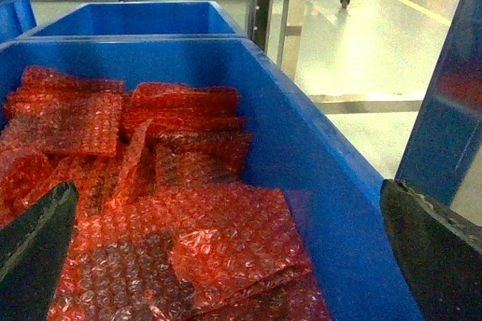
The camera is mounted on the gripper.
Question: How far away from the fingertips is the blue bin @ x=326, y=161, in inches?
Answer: 6.1 in

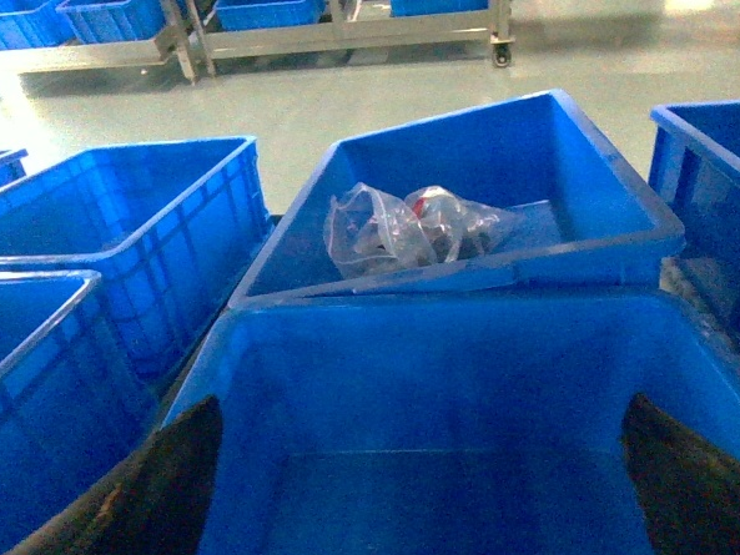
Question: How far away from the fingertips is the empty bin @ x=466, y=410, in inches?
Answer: 12.7 in

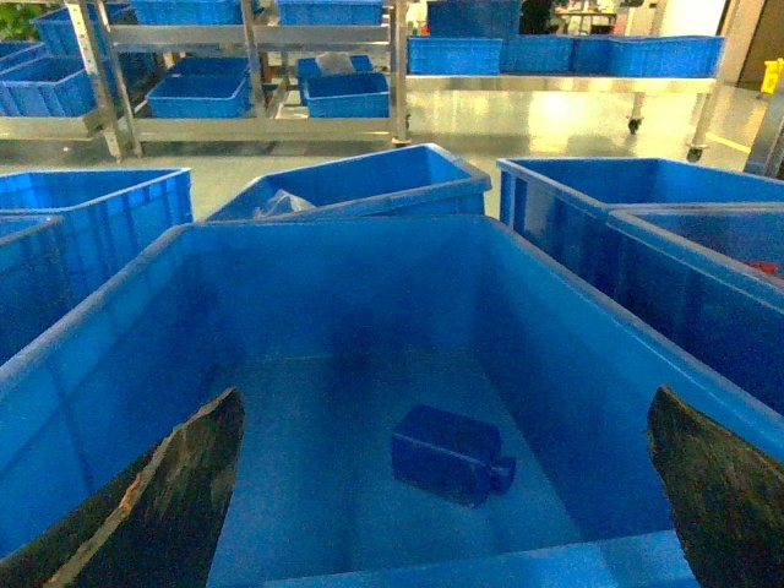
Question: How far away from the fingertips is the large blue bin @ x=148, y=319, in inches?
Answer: 13.3 in

